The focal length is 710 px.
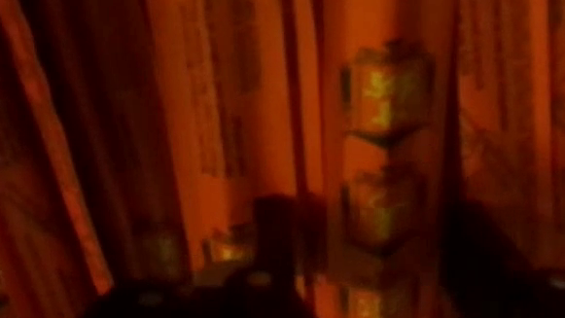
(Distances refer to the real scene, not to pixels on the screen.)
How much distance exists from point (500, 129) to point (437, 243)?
29mm

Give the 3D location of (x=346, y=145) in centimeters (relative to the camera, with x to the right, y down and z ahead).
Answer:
(1.3, -0.3, 14.9)

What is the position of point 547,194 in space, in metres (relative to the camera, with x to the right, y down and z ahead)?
(0.060, 0.008, 0.167)

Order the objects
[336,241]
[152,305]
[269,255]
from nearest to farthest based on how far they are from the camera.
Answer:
[152,305] < [269,255] < [336,241]

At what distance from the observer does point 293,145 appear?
15.6cm

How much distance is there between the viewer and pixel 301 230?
0.164m

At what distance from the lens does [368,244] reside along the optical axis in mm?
154

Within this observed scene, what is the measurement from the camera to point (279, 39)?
0.479 feet

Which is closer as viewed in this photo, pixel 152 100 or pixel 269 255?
pixel 269 255

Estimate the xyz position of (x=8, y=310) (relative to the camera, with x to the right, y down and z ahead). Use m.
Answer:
(-0.076, 0.042, 0.191)

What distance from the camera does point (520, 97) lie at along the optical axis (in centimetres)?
15.6

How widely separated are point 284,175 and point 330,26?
3.6 centimetres

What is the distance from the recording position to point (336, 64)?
144 mm

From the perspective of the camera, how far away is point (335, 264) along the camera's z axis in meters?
0.161

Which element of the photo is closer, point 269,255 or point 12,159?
point 269,255

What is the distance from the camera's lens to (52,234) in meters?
0.180

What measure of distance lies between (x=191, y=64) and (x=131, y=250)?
0.056m

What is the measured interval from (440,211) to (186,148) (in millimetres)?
59

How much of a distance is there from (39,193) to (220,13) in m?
0.067

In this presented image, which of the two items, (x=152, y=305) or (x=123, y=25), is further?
(x=123, y=25)

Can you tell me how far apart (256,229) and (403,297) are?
1.45 inches

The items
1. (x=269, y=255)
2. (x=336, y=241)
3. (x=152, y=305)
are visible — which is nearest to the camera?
(x=152, y=305)

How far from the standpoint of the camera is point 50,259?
7.21 inches
